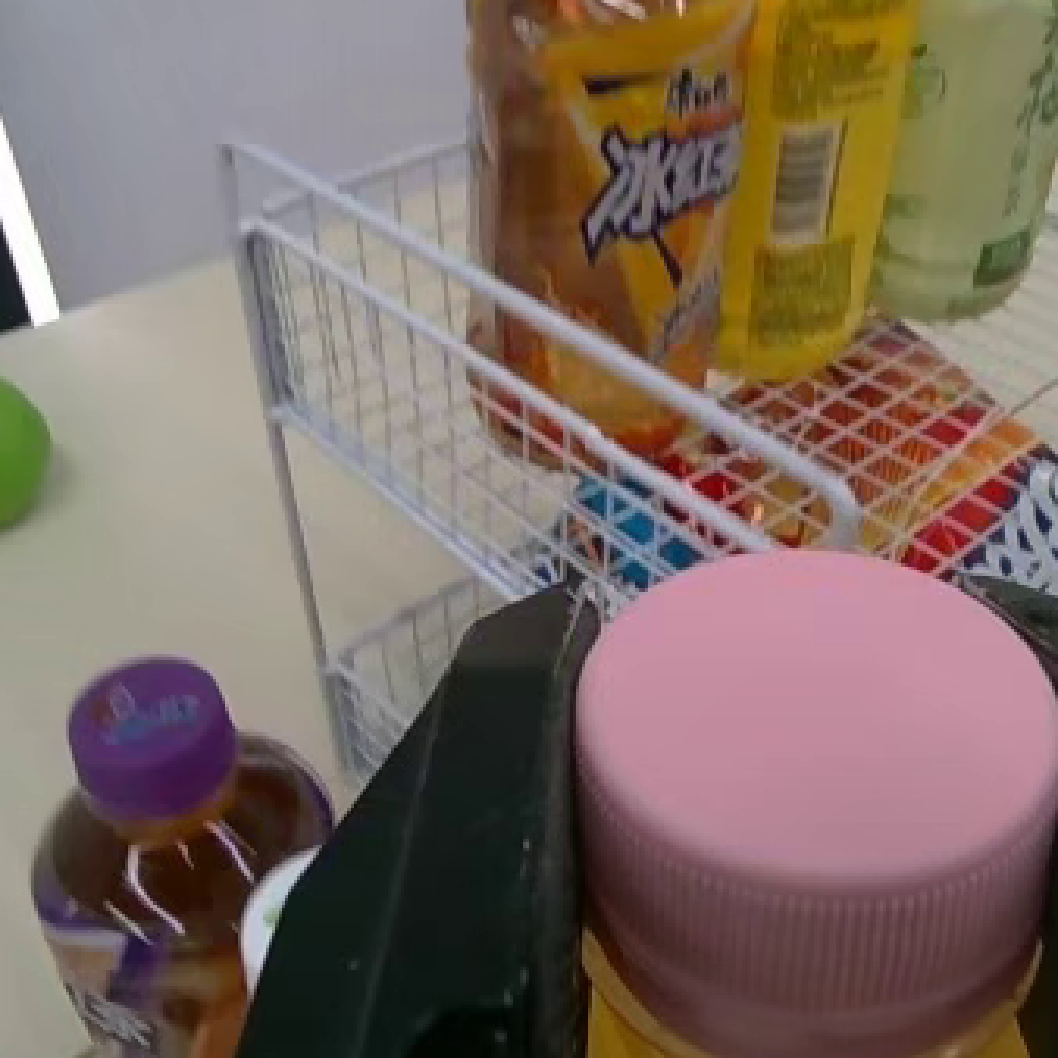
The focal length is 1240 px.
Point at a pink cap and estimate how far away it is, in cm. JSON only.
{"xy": [821, 737], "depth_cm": 7.5}
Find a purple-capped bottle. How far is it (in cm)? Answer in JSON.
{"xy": [186, 806], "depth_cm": 23.3}
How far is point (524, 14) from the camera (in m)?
0.229
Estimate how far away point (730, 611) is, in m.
0.085
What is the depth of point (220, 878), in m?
0.239
